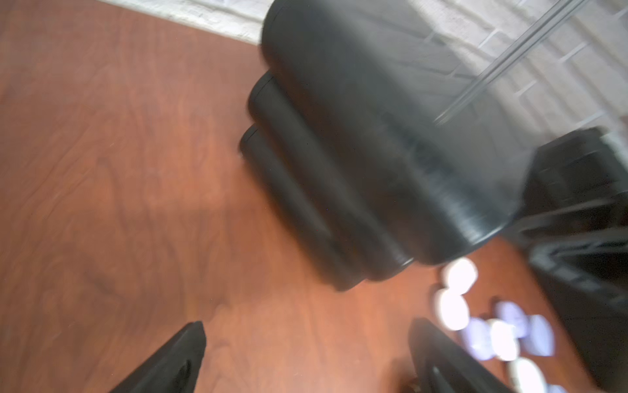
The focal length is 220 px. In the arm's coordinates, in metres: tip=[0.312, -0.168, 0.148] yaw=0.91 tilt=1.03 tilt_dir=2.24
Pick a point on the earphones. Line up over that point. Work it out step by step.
Earphones: at (460, 274)
Spot straight below the gripper: (254, 331)
Gap right in the picture: about 0.294 m
Gap up in the picture: about 0.069 m
Picture right, in the arm's axes = (cos(yaw), sin(yaw)) = (cos(0.91), sin(0.91)) = (0.614, 0.790)
Picture up, in the arm's axes = (-sin(yaw), cos(yaw)) = (-0.790, 0.614)
Move = gap right * picture right + gap up * picture up = 0.294 * (0.614, 0.790) + 0.069 * (-0.790, 0.614) = (0.126, 0.275) m
Target = tip + move = (0.312, -0.168) + (0.126, 0.275) = (0.438, 0.107) m
Distance to move = sqrt(0.126^2 + 0.275^2) = 0.302 m
Lined up already (within 0.02 m)? 0.302 >= 0.02, so no
